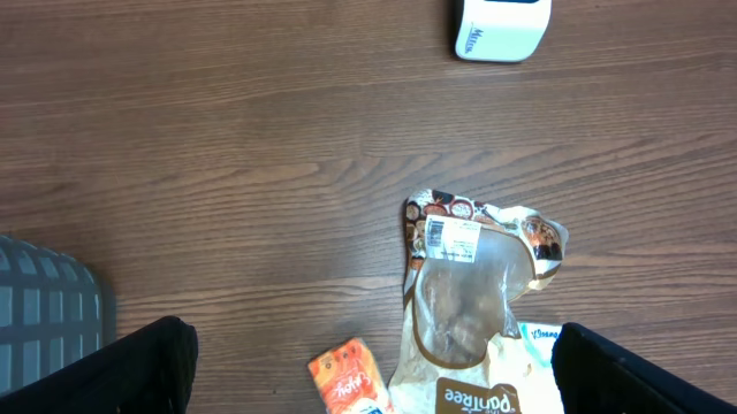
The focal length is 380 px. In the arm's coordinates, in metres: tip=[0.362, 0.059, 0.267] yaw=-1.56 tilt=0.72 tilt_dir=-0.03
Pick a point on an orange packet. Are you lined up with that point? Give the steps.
Orange packet: pixel (343, 369)
Where the gripper would land if lowered vertically: (360, 317)
Error right in the image ≈ -0.013 m
Error up in the image ≈ -0.043 m
Image right, in the arm's axes = (cos(yaw), sin(yaw)) = (cos(-1.56), sin(-1.56)) = (0.011, -1.000)
Image up, in the arm's axes = (-sin(yaw), cos(yaw)) = (1.000, 0.011)
Move = error right × image right + error up × image up = -0.013 × (0.011, -1.000) + (-0.043) × (1.000, 0.011) = (-0.043, 0.013) m
Goal = tip + move = (0.362, 0.059) + (-0.043, 0.013) = (0.319, 0.072) m
Distance to move = √((-0.043)² + 0.013²) = 0.045 m
Lined up (within 0.02 m)? 0.045 ≥ 0.02, so no
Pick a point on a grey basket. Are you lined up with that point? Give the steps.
Grey basket: pixel (58, 303)
Where the gripper would land if lowered vertically: (360, 317)
Error right in the image ≈ -0.213 m
Error up in the image ≈ 0.010 m
Image right, in the arm's axes = (cos(yaw), sin(yaw)) = (cos(-1.56), sin(-1.56)) = (0.011, -1.000)
Image up, in the arm's axes = (-sin(yaw), cos(yaw)) = (1.000, 0.011)
Move = error right × image right + error up × image up = -0.213 × (0.011, -1.000) + 0.010 × (1.000, 0.011) = (0.008, 0.213) m
Goal = tip + move = (0.362, 0.059) + (0.008, 0.213) = (0.370, 0.272) m
Distance to move = √(0.008² + 0.213²) = 0.213 m
Lined up (within 0.02 m)? 0.213 ≥ 0.02, so no
